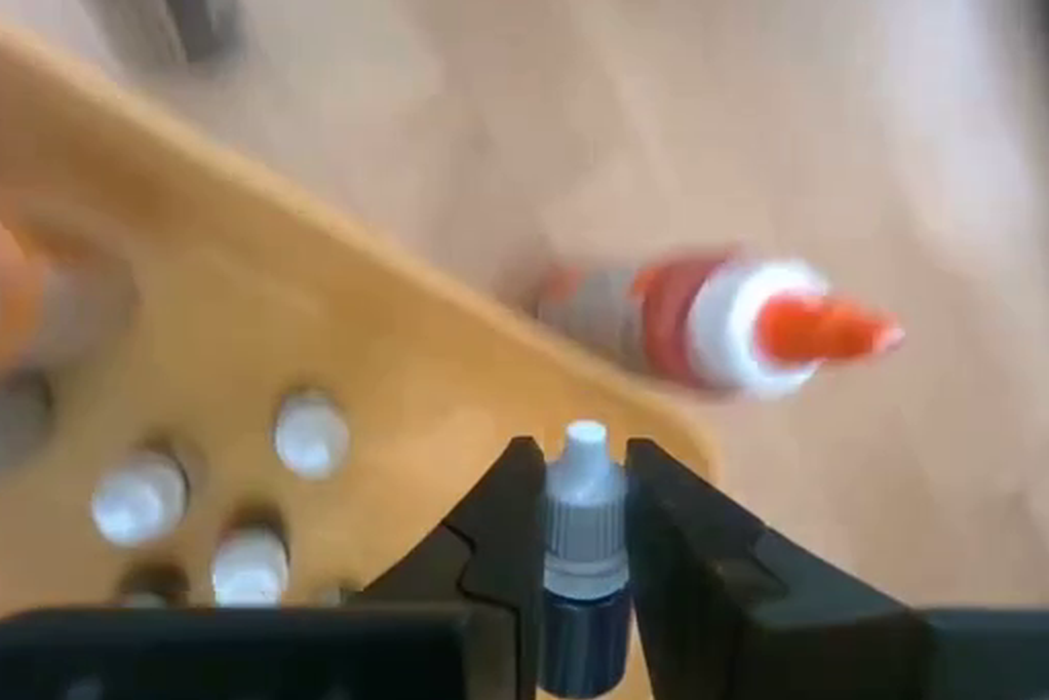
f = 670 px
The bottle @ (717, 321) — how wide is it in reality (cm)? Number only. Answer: 3.1
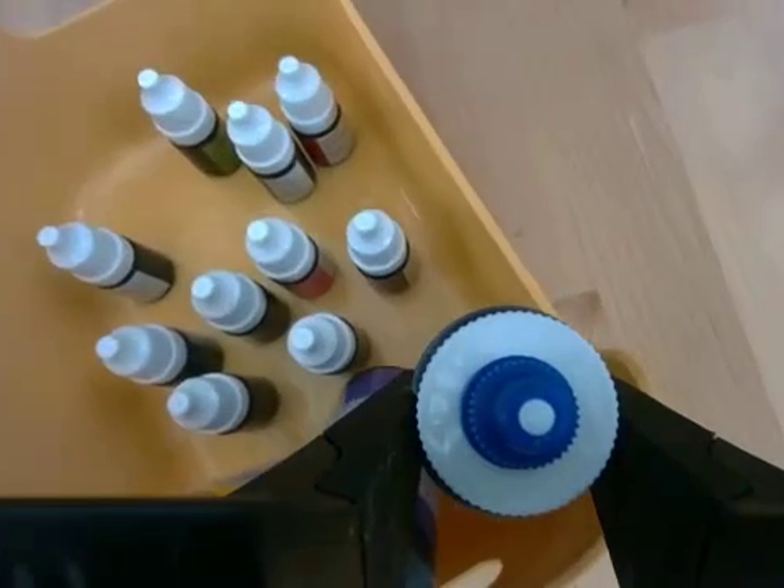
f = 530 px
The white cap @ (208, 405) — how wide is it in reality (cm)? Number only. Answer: 2.4
